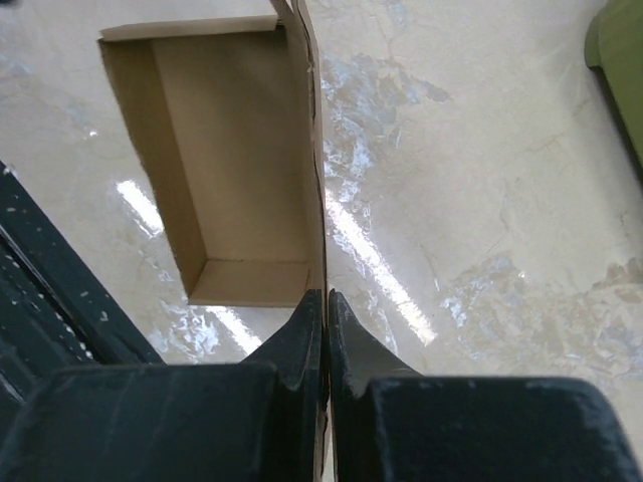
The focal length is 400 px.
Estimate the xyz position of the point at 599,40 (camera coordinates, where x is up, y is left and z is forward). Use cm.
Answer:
(17.9, -23.4, 33.9)

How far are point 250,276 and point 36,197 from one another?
19.2cm

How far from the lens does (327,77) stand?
341 mm

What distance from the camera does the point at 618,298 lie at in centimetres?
37.1

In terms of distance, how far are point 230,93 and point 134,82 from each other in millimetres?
51

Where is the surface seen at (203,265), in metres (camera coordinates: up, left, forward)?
(-0.014, 0.096, 0.302)

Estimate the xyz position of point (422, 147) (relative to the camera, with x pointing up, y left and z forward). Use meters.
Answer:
(0.089, -0.082, 0.350)

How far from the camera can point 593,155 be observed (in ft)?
1.202

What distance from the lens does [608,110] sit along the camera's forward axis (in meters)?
0.367

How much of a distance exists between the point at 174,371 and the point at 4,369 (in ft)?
1.253

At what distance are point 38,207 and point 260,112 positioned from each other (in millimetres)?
219

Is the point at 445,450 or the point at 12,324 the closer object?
the point at 445,450

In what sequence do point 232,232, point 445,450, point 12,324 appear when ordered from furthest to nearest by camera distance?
point 12,324 → point 232,232 → point 445,450

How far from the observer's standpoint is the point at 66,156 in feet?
1.053

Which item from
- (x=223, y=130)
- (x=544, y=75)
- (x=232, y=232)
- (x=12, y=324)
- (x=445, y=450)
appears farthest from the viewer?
(x=544, y=75)

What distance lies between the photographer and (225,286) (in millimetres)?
291

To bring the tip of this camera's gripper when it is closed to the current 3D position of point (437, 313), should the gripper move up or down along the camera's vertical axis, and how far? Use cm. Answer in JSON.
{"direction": "down", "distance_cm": 4.2}

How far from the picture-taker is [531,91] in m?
0.360

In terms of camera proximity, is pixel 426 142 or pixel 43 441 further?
pixel 426 142

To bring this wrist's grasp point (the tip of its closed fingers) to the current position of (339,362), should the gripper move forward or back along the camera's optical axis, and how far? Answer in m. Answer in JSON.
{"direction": "back", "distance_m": 0.070}

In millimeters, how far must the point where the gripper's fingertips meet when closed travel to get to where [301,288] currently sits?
140

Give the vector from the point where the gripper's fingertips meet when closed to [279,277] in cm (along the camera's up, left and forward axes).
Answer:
(-0.5, 3.6, 14.7)

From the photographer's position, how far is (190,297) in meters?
0.286

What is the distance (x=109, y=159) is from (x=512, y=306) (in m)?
0.375

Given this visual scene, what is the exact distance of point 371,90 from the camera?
345 millimetres

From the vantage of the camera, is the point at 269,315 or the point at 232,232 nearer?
the point at 232,232

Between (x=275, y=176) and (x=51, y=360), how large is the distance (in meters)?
0.242
